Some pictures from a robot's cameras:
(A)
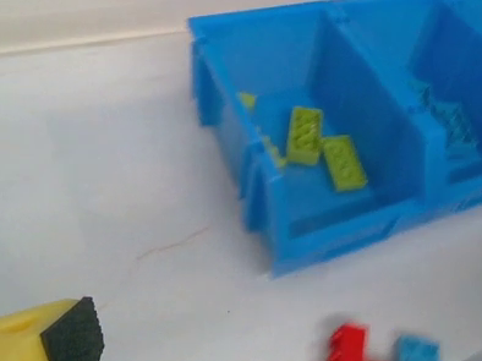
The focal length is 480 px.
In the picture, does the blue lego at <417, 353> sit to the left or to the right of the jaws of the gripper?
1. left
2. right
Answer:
2
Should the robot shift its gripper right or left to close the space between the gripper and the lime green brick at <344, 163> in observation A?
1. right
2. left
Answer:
1
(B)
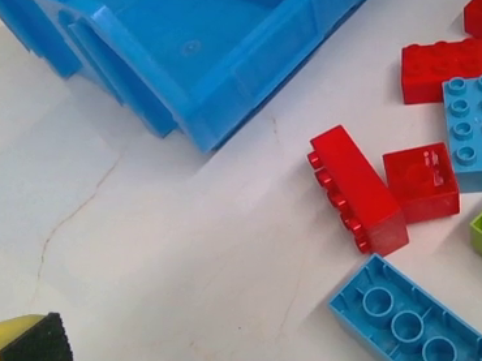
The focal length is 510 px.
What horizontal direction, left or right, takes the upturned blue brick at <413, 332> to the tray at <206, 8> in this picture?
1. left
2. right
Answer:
1
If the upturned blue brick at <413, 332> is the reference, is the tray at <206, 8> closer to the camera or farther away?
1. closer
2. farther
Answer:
2
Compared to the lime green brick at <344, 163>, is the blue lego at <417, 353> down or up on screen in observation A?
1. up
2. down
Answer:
2
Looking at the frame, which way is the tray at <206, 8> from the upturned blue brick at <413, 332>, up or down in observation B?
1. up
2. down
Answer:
1
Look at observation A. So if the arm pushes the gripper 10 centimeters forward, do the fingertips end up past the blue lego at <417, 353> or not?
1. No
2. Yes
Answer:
1
